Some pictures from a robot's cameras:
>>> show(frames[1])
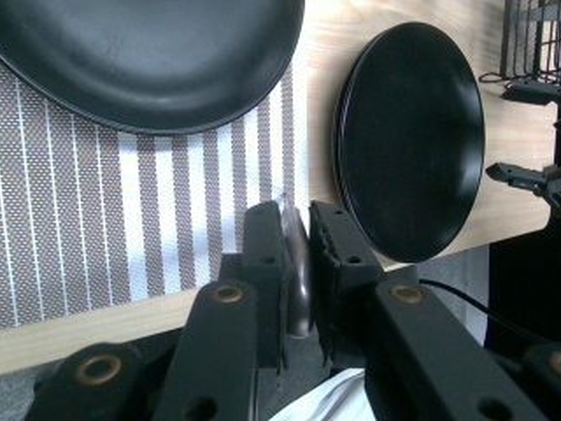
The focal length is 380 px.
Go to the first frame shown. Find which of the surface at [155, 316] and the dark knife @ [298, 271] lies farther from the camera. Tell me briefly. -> The surface at [155, 316] is the more distant one.
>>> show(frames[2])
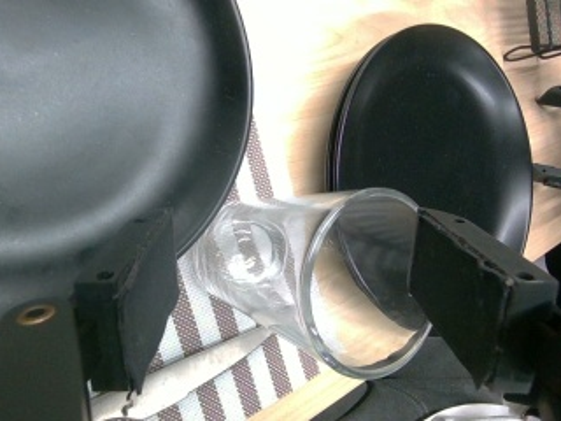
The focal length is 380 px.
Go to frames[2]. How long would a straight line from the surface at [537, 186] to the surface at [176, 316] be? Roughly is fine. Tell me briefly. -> Around 39 centimetres, point to point.
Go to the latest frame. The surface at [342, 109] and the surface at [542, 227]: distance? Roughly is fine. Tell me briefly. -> I get 32 centimetres.
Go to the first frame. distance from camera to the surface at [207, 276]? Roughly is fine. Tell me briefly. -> Estimated at 27 centimetres.
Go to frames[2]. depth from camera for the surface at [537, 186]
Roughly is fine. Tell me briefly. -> I'd estimate 41 centimetres.
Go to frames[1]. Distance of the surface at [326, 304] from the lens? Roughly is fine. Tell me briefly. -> Depth: 9 centimetres.
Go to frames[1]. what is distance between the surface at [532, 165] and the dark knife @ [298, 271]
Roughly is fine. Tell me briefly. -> 61 centimetres or so.
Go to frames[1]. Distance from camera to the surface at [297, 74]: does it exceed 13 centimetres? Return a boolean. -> true
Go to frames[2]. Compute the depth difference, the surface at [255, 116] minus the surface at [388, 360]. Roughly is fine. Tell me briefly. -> It's 9 centimetres farther away.
